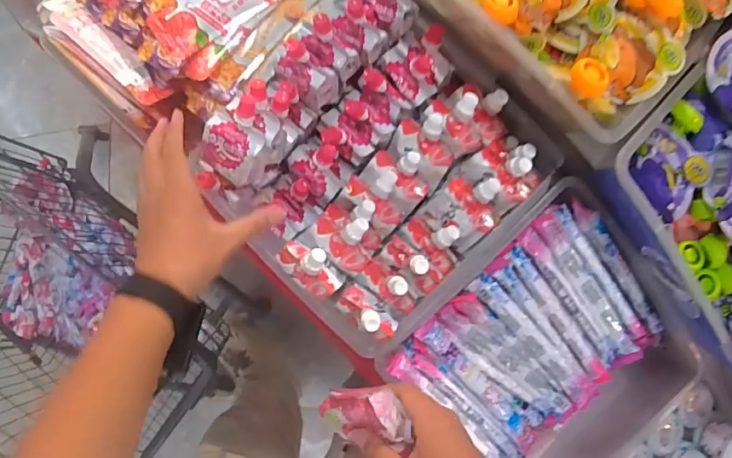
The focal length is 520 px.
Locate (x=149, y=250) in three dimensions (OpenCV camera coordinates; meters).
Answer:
(-0.180, 0.015, 0.413)

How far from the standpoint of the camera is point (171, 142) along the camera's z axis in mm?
435

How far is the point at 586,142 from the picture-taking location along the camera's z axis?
0.55 metres

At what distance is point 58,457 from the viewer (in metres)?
0.28

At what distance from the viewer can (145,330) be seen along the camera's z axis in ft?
1.23

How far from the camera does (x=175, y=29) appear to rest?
1.624 feet

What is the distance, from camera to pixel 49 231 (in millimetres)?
885

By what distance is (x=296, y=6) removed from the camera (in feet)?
1.72

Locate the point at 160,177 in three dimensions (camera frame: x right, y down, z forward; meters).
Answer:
(-0.174, -0.048, 0.424)

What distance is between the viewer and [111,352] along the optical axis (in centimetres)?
35.0

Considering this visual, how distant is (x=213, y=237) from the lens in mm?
433
